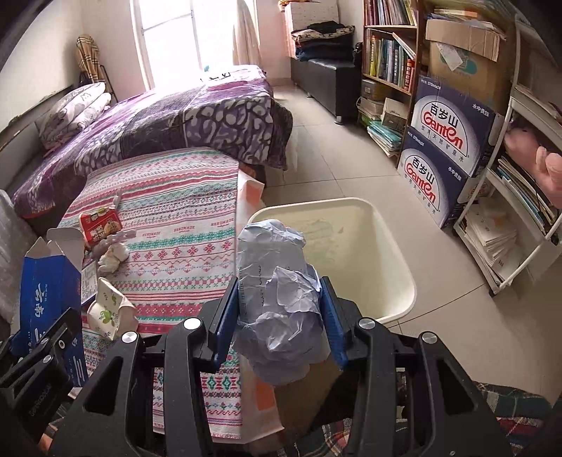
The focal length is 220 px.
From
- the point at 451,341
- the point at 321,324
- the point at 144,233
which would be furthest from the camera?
the point at 451,341

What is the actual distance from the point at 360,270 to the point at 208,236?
30.4 centimetres

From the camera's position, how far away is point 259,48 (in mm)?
1795

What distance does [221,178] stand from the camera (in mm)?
439

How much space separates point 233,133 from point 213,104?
0.412ft

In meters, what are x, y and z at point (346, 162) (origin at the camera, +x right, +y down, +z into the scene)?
(0.301, -0.310, 0.930)

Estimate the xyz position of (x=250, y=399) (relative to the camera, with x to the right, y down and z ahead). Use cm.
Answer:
(-3.4, 19.0, 18.5)

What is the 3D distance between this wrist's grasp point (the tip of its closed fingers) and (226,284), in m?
0.166

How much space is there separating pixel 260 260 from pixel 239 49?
2.600 meters

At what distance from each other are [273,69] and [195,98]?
76.14 inches

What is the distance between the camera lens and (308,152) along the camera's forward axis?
39.17 inches

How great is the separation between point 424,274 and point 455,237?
0.810ft

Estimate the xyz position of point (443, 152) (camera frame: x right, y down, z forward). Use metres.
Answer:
(0.560, -0.268, 0.556)

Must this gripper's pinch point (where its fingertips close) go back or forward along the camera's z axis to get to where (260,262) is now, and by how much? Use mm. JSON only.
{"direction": "back", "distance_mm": 20}

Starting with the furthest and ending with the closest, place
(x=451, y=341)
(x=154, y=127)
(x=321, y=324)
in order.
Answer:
(x=154, y=127) → (x=451, y=341) → (x=321, y=324)

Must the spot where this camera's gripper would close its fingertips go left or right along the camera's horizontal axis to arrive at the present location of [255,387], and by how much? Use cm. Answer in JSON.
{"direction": "left", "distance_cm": 3.0}

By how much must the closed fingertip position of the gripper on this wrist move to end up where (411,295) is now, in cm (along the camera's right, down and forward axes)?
(17.3, 5.2, 11.4)

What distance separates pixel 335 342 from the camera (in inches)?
2.99

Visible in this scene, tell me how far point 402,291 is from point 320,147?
908mm

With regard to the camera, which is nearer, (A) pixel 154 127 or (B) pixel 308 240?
(B) pixel 308 240

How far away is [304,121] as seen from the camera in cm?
128.6

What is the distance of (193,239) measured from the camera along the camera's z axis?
33.1 cm

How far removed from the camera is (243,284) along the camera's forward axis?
10.8 cm

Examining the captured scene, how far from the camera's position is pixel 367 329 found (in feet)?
0.233

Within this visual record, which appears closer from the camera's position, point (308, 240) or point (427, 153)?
point (308, 240)

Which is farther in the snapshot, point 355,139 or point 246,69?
point 246,69

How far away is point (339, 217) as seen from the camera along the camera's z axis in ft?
1.286
